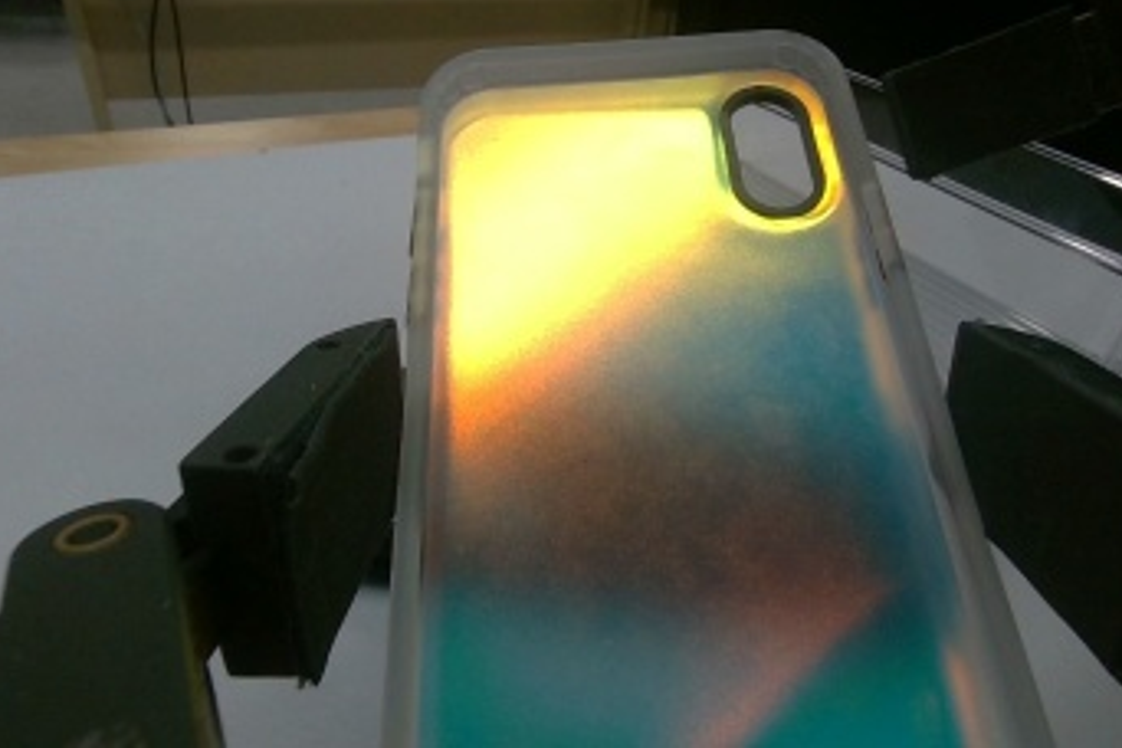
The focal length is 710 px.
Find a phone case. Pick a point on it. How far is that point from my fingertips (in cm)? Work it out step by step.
Where the fingertips would meet: at (664, 367), depth ≈ 11.2 cm
Phone case: at (693, 575), depth ≈ 7.8 cm
Ahead = object depth − fingertip depth = 7.8 − 11.2 = -3.4 cm
Right of the fingertips ≈ 0.0 cm
Down from the fingertips ≈ 2.2 cm
Distance = √(ahead² + right² + down²) = √((-3.4)² + 0.0² + 2.2²) = 4.0 cm
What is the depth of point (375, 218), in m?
0.33
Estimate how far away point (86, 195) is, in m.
0.31
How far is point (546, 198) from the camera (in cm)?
10.1
